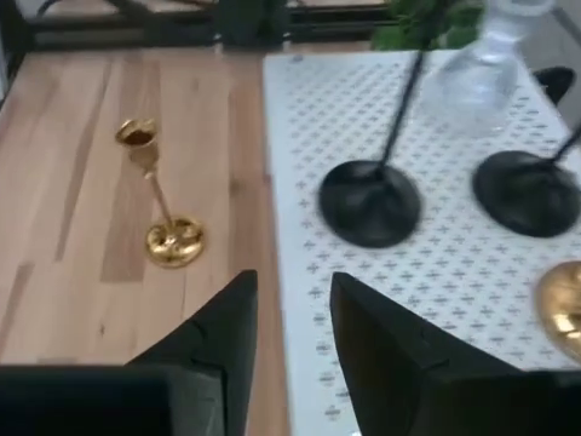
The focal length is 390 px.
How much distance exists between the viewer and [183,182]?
47.5 centimetres

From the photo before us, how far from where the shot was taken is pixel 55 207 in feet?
1.453

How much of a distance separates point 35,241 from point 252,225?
0.245 metres

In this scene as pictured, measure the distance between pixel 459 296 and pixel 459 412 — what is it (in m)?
0.206

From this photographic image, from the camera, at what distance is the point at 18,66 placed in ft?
1.938

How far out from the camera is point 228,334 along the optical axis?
0.067m

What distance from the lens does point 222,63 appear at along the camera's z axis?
0.611 metres

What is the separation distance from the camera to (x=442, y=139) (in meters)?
0.312

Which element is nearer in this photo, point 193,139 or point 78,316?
point 78,316

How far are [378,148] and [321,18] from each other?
0.452 meters

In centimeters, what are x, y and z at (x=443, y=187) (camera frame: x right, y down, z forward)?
(10.8, -2.2, 28.6)

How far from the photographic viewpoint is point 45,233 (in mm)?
423

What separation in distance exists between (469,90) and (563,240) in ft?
0.435

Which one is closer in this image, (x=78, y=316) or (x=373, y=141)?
(x=373, y=141)

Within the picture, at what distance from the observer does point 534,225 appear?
0.262 metres

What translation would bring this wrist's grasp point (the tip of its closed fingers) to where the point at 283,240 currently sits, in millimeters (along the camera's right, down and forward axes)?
(-6, -5, 142)

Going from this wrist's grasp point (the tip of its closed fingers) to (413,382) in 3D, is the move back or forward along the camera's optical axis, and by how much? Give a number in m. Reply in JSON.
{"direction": "back", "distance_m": 0.049}

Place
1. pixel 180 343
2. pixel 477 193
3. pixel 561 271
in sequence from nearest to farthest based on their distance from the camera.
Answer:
pixel 180 343
pixel 561 271
pixel 477 193

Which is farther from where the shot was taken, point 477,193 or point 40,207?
point 40,207

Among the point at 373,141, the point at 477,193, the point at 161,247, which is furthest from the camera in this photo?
the point at 161,247

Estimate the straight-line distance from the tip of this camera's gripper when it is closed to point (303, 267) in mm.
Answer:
133

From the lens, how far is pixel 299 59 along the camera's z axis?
0.361m

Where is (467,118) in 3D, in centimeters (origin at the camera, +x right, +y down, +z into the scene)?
(14.1, -8.0, 32.5)

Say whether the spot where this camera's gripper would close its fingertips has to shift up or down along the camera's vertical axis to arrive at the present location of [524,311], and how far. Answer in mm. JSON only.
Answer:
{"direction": "down", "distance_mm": 35}

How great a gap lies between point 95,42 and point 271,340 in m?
0.558

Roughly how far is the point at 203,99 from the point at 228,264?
272 mm

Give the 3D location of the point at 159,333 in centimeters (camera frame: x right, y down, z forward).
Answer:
(-12.8, 11.2, 36.9)
